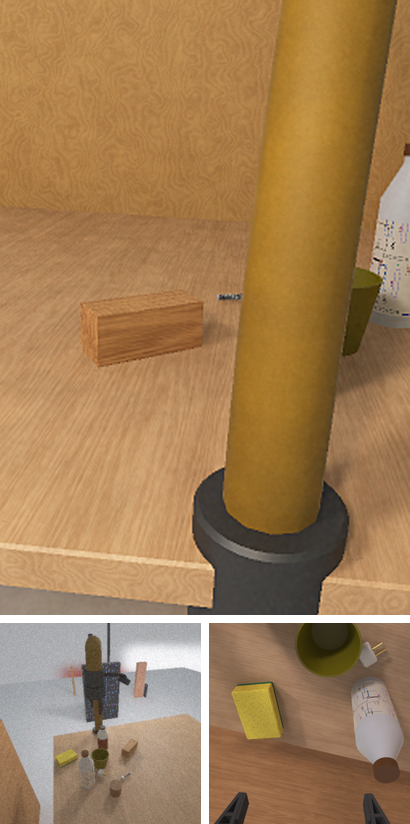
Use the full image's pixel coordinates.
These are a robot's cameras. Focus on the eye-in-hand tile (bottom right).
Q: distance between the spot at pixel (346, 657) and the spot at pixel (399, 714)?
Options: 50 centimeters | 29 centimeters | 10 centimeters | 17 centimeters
17 centimeters
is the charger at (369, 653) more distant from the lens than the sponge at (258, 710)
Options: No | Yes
No
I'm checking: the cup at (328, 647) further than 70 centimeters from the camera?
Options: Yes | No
No
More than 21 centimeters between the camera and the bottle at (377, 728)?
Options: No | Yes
Yes
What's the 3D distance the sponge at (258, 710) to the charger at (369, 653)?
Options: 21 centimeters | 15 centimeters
21 centimeters
